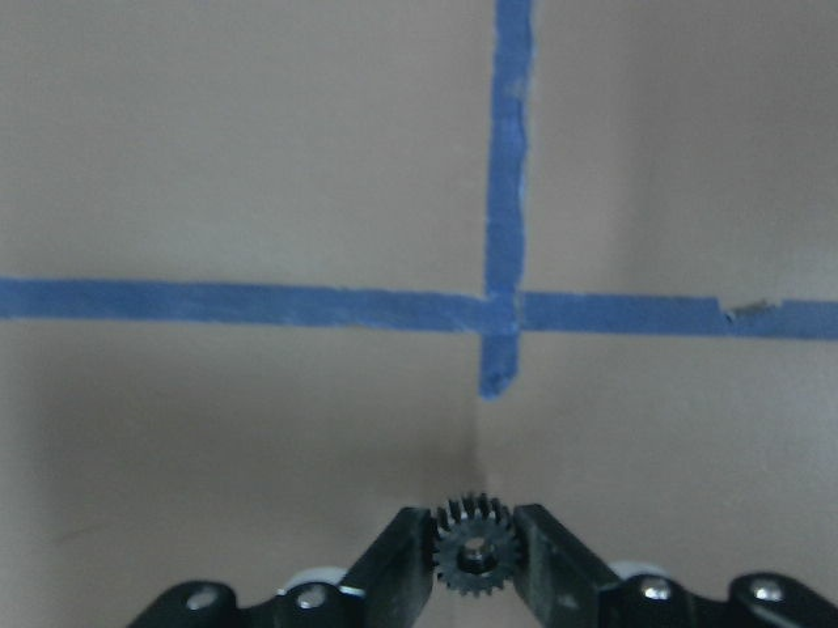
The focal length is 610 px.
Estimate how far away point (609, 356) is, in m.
0.168
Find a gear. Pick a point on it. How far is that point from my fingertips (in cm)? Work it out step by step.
Where the fingertips would meet: pixel (469, 533), depth ≈ 16.0 cm
Gear: pixel (478, 548), depth ≈ 14.4 cm
Ahead = object depth − fingertip depth = 14.4 − 16.0 = -1.6 cm
Right of the fingertips ≈ 0.1 cm
Down from the fingertips ≈ -0.2 cm
Straight-line distance = √(ahead² + right² + down²) = √((-1.6)² + 0.1² + (-0.2)²) = 1.6 cm
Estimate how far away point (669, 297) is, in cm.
16.6
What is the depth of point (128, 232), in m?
0.161
